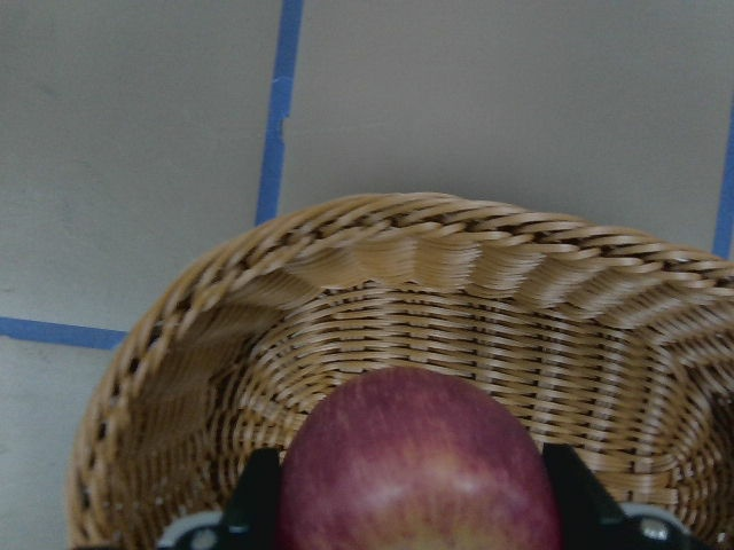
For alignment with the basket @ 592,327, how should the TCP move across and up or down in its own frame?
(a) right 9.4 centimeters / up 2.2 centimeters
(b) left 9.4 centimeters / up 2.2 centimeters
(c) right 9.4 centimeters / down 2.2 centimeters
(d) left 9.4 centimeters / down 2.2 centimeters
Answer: a
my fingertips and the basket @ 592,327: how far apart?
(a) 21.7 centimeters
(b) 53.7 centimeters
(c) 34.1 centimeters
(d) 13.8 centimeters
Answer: d
